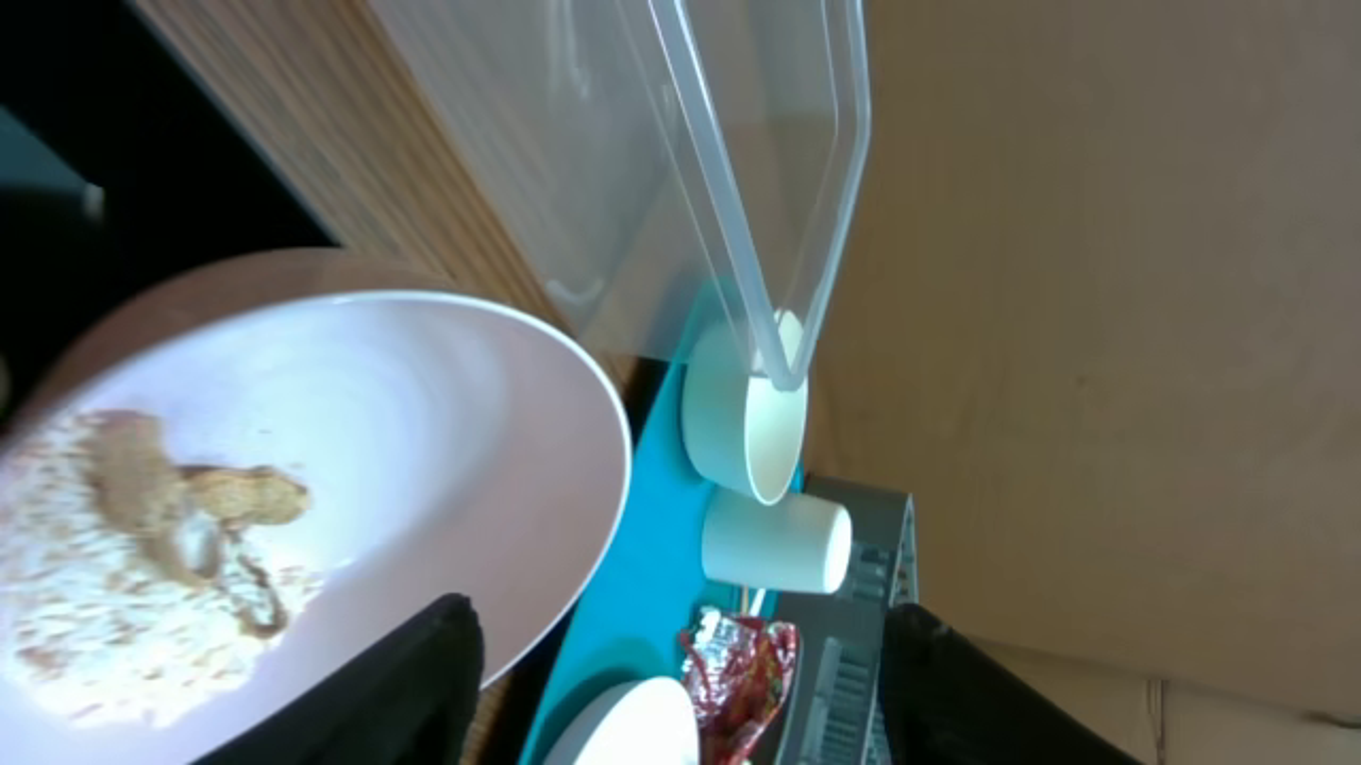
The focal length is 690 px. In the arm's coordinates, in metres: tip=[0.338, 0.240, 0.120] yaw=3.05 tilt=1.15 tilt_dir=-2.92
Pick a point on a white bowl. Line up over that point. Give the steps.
White bowl: pixel (409, 394)
Spot straight below the gripper: (159, 494)
Error right in the picture ≈ 0.053 m
Error up in the picture ≈ 0.015 m
Picture right, in the arm's axes = (cos(yaw), sin(yaw)) = (cos(3.05), sin(3.05)) = (-0.996, 0.091)
Picture up, in the arm's axes = (-sin(yaw), cos(yaw)) = (-0.091, -0.996)
Move = error right · picture right + error up · picture up = 0.053 · (-0.996, 0.091) + 0.015 · (-0.091, -0.996) = (-0.054, -0.010) m
Goal = tip + move = (0.338, 0.240) + (-0.054, -0.010) = (0.284, 0.230) m
Distance to move = √((-0.054)² + (-0.010)²) = 0.055 m
Lined up to begin with (within 0.02 m)? 0.055 ≥ 0.02, so no
